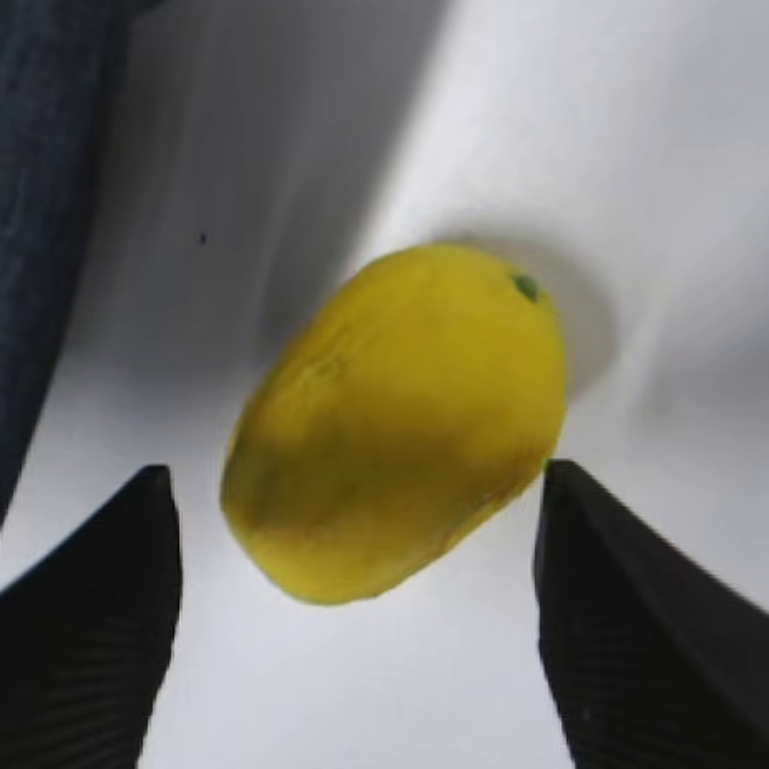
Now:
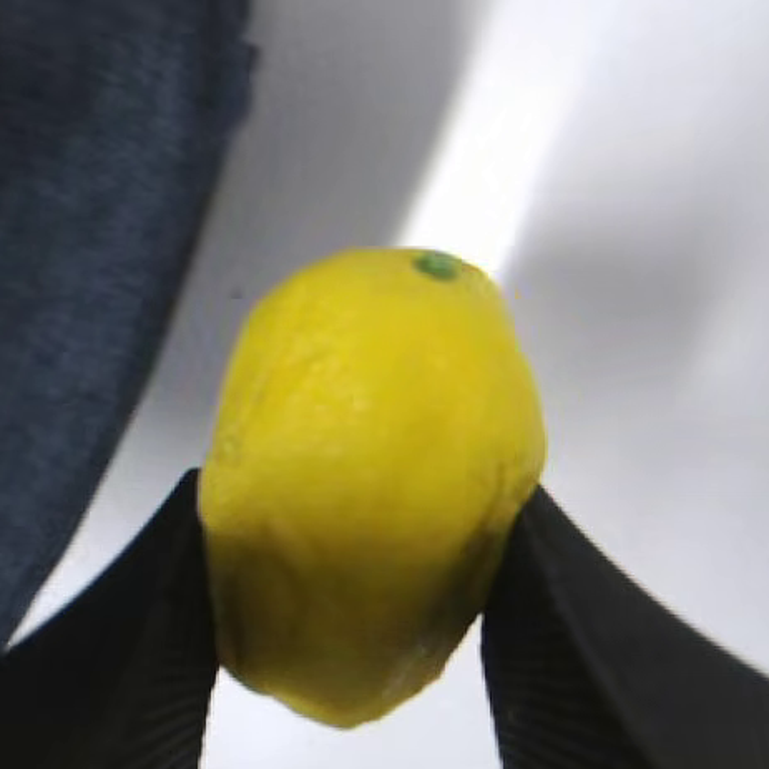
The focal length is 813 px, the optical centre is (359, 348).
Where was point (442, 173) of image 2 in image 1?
[442, 69]
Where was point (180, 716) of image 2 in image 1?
on the gripper
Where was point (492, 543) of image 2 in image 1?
on the gripper
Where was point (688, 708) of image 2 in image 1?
on the gripper
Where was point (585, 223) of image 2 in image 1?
[632, 118]
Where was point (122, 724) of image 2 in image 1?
on the gripper
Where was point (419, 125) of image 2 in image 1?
[408, 8]
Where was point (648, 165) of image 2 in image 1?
[715, 31]
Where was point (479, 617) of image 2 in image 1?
on the gripper
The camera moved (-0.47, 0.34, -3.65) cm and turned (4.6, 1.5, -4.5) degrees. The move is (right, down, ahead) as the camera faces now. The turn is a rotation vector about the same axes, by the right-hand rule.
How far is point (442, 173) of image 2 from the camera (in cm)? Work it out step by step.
Same point in image 1: (442, 69)
Lens distortion: small
With the camera's turn undone = (442, 69) rotated by (-4.6, -1.5, 4.5) degrees = (437, 147)
Parallax in y = 147 − 173 = -26 px
Pixels from centre = 147 − 348 = -201 px
Depth = (focal length × move down − pixels from centre × move ahead) / parallax = (813 × 0.34 − (-201) × (-3.65)) / (-26) = (276.42 − 733.65) / (-26) = -457.23 / (-26) = 17.6 cm
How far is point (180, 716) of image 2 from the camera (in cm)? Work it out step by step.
Same point in image 1: it moves with the camera, so can't triangulate
Estimated depth ≈ 8.4 cm
